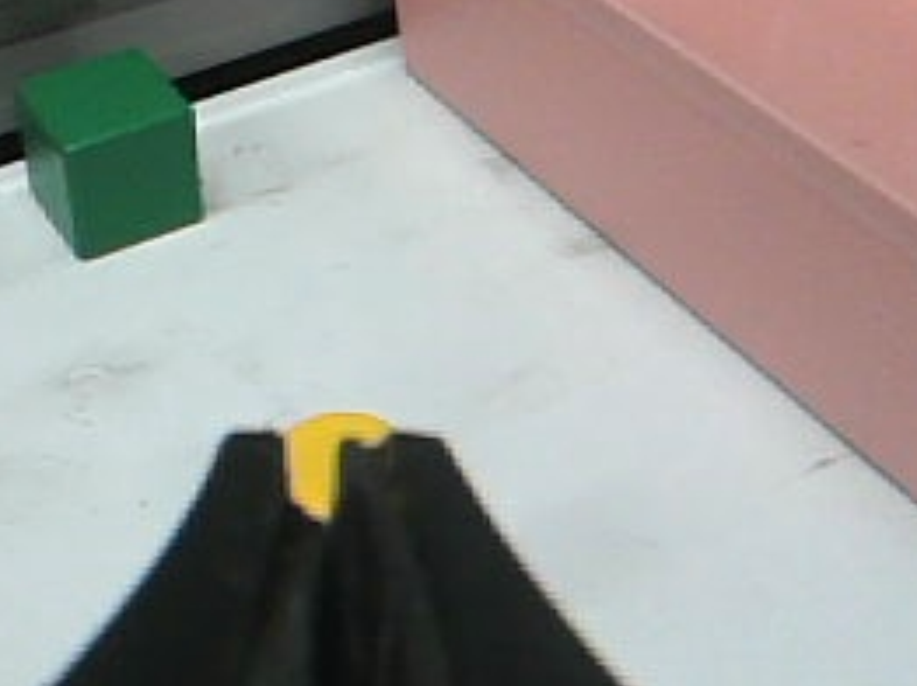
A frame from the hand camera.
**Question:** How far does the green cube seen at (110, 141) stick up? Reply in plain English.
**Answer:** It stands 1.9 inches high.

